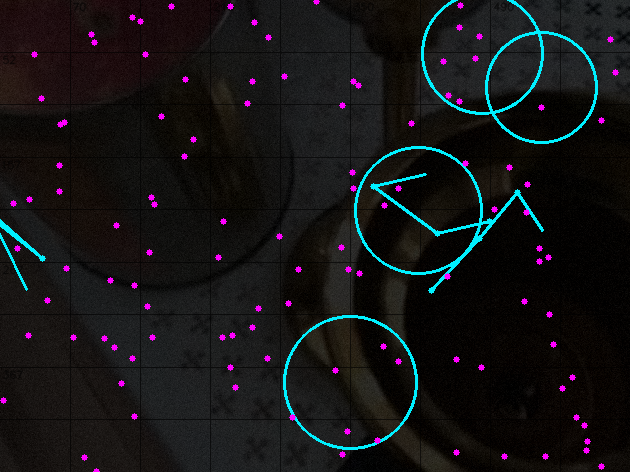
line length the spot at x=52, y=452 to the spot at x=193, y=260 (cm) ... 20
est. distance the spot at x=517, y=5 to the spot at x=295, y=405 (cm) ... 16
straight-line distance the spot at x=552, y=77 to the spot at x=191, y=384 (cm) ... 16
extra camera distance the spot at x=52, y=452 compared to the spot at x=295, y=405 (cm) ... 16
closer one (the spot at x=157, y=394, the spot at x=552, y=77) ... spot at x=157, y=394
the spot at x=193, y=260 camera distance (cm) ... 22
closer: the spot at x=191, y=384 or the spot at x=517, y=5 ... spot at x=191, y=384
